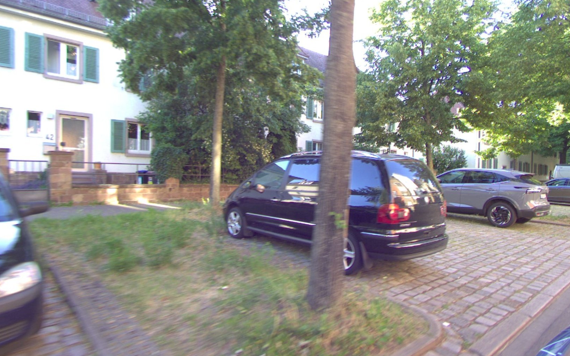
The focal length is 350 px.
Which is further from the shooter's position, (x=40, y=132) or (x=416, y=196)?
(x=40, y=132)

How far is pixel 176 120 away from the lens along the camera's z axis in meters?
15.4

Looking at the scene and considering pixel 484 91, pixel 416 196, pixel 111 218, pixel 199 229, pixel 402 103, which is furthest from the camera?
pixel 402 103

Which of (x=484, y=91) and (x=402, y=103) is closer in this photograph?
(x=484, y=91)

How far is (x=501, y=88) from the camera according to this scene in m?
12.5

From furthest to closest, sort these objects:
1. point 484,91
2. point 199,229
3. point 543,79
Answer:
1. point 484,91
2. point 543,79
3. point 199,229

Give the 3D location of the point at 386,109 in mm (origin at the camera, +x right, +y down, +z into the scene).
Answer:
(4288, -2802, 14979)

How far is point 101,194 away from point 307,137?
45.6 ft

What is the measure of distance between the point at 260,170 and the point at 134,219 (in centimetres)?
306

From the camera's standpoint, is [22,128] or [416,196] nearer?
[416,196]

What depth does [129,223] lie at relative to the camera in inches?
277

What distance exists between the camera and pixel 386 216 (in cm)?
455

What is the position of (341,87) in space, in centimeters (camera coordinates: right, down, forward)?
(47, -74, 296)

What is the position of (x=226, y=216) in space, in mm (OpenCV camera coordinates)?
(-1287, 804, 7535)

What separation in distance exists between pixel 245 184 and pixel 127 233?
231 centimetres

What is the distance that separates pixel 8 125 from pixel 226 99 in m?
8.64

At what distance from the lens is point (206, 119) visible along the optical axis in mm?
10640

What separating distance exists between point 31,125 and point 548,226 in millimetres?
17361

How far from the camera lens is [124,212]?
26.7ft

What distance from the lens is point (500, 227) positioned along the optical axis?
9.69 m

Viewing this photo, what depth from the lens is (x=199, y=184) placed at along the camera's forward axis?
502 inches

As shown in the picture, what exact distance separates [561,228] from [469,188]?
7.93 ft

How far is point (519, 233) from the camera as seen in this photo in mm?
8745
